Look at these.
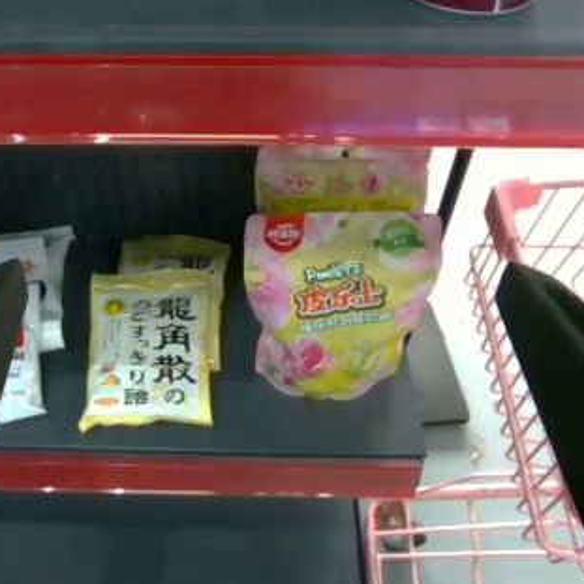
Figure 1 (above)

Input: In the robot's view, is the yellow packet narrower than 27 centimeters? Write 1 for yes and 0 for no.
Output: 1
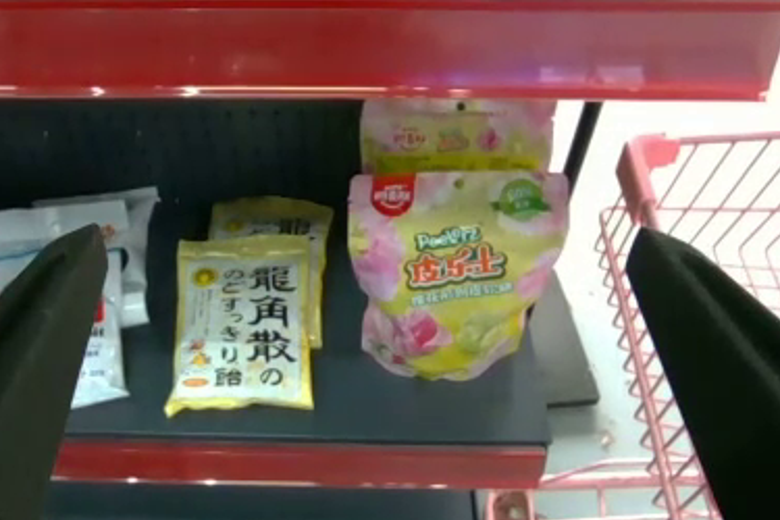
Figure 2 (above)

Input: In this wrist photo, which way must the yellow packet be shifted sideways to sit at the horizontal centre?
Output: Right.
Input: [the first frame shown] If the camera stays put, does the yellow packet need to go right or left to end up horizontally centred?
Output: Right.
